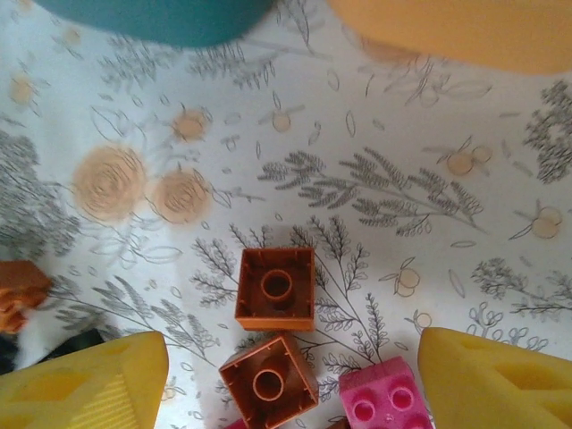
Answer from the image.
If the robot picked up the dark teal tub at (177, 22), it would carry it to the brown-orange lego at (274, 301) by moving it to the right in the frame.
the on-screen vertical direction for getting the brown-orange lego at (274, 301) to the dark teal tub at (177, 22) is up
